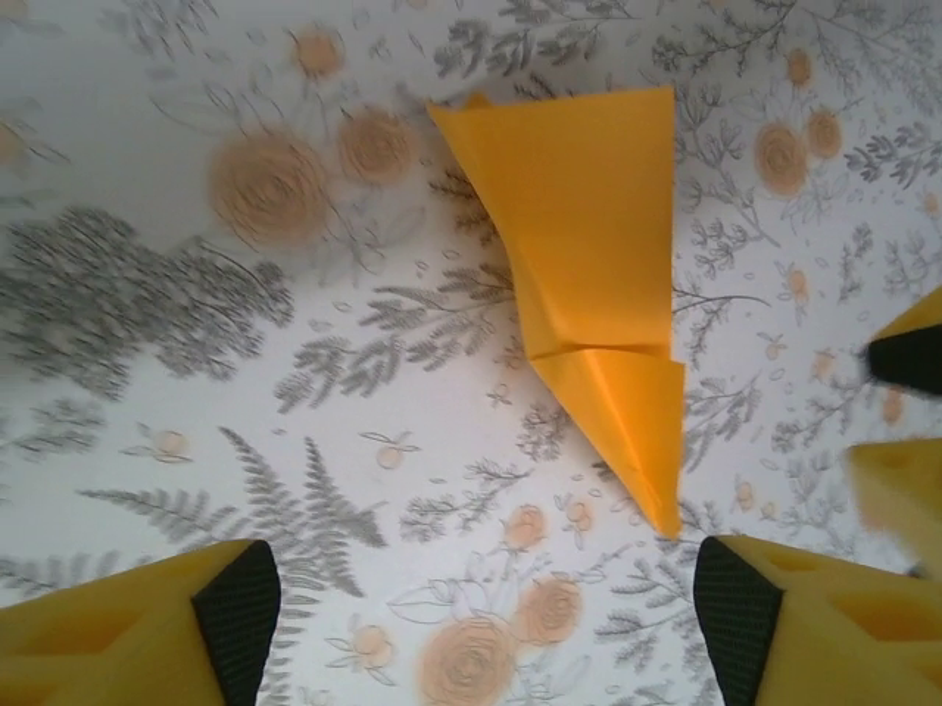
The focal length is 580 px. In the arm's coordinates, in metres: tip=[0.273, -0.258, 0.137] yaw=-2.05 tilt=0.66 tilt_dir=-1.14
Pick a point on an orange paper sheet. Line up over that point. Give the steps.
Orange paper sheet: pixel (570, 175)
Where the gripper would land: (337, 469)
Error right in the picture ≈ 0.081 m
Error up in the picture ≈ 0.107 m
Picture right, in the arm's axes = (cos(yaw), sin(yaw)) = (cos(-2.05), sin(-2.05)) = (-0.461, -0.887)
Picture up, in the arm's axes = (-sin(yaw), cos(yaw)) = (0.887, -0.461)
Move = error right · picture right + error up · picture up = 0.081 · (-0.461, -0.887) + 0.107 · (0.887, -0.461) = (0.058, -0.121) m
New position = tip + move = (0.273, -0.258) + (0.058, -0.121) = (0.331, -0.379) m
Distance to move = √(0.058² + (-0.121)²) = 0.134 m
Lined up before the move (within 0.02 m)? 0.134 ≥ 0.02, so no
